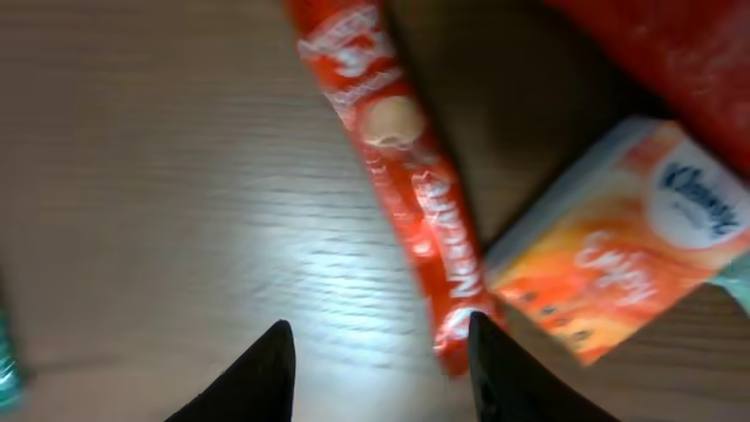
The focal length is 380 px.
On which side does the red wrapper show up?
Right.

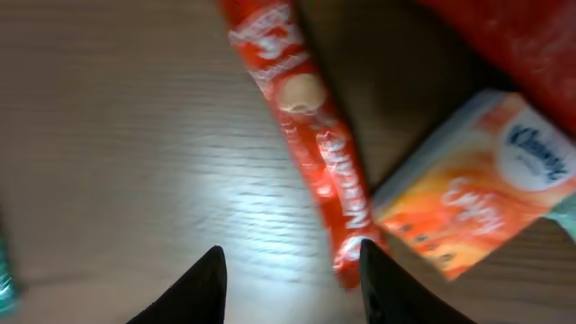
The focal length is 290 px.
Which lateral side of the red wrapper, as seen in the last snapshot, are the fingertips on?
Left.

